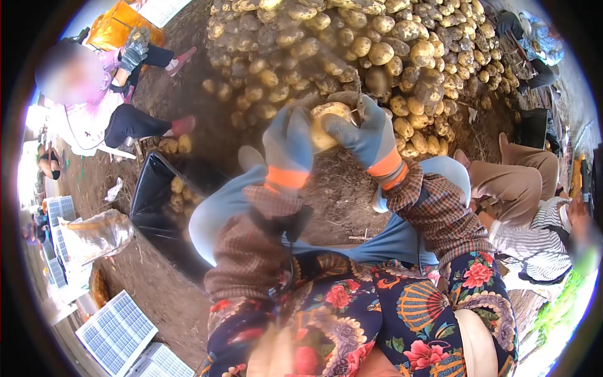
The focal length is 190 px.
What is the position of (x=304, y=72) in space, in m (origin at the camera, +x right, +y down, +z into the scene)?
(-0.029, -0.465, 0.639)

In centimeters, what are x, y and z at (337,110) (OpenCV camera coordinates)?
(3.4, -11.3, 24.4)

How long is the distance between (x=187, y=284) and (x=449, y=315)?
1189 mm

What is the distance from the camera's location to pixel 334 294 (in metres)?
0.24

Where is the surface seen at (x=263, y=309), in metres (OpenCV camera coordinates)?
(-0.075, 0.178, 0.252)

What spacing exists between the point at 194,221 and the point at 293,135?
27.8 centimetres

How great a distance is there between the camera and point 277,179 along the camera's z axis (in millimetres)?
268

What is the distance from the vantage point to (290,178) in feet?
0.88

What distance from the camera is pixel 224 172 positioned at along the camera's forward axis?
0.77 meters

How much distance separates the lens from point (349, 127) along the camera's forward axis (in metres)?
0.23

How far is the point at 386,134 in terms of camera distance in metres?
0.24

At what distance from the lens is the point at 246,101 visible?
27.80 inches

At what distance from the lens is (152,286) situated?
93.4 centimetres

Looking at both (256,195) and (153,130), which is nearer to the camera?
(256,195)

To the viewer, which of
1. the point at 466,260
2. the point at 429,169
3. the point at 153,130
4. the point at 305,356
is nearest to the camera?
the point at 305,356

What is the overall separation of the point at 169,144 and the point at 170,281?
2.715 ft

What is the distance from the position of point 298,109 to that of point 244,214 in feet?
0.63

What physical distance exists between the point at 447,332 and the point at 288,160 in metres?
0.30

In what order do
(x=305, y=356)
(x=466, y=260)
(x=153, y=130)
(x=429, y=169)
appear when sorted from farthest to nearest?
(x=153, y=130) > (x=429, y=169) > (x=466, y=260) > (x=305, y=356)

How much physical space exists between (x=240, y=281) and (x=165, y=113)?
1.01 m

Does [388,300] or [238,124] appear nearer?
[388,300]

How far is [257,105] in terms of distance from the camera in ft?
2.34

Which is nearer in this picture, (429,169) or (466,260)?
(466,260)
